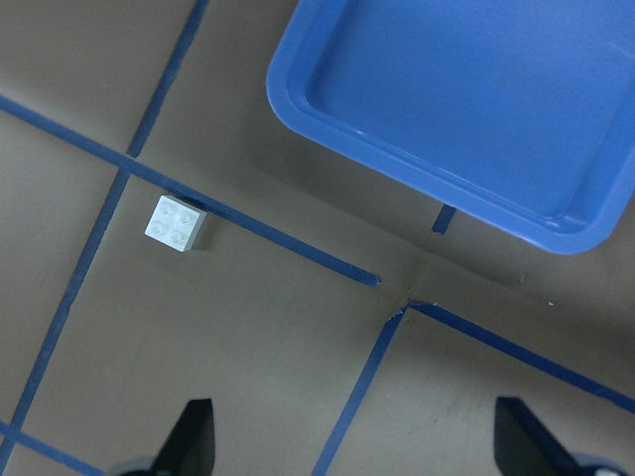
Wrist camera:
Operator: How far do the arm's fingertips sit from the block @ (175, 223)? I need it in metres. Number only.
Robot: 0.206
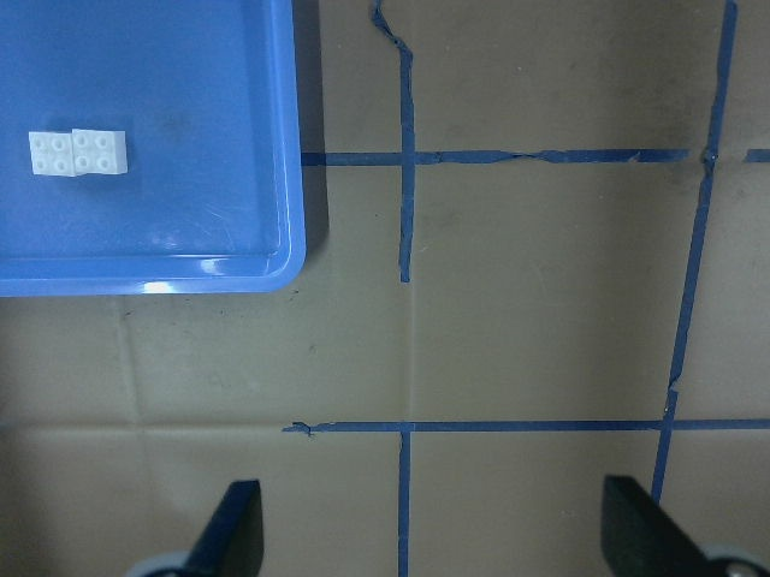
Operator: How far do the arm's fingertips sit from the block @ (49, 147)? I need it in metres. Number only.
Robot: 0.406
